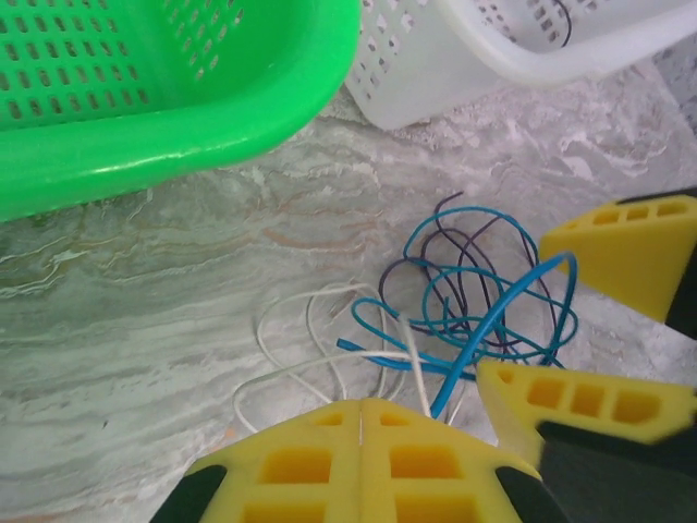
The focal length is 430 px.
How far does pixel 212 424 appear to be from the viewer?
0.165 m

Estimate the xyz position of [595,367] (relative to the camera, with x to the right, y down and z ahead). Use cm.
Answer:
(15.6, 6.8, 27.4)

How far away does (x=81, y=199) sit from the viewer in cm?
8.3

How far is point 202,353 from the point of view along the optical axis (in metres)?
0.170

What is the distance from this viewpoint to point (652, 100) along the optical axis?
0.425 metres

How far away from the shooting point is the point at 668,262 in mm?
172

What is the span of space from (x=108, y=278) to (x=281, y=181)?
87mm

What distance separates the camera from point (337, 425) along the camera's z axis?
0.077 metres

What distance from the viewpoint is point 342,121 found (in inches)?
9.29

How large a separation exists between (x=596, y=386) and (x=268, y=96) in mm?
116

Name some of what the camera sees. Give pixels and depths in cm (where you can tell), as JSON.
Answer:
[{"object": "table", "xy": [163, 283], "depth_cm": 17.1}, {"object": "cables", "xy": [469, 300]}]

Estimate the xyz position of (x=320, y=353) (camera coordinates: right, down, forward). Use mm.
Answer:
(-15, 41, 193)

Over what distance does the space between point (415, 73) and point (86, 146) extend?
0.137 m

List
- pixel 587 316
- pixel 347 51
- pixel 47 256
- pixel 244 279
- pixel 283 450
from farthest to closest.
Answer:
1. pixel 587 316
2. pixel 244 279
3. pixel 47 256
4. pixel 347 51
5. pixel 283 450

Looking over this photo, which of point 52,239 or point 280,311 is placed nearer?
point 52,239

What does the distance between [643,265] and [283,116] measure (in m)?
0.163

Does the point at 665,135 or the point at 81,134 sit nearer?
the point at 81,134

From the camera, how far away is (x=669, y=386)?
10.9cm
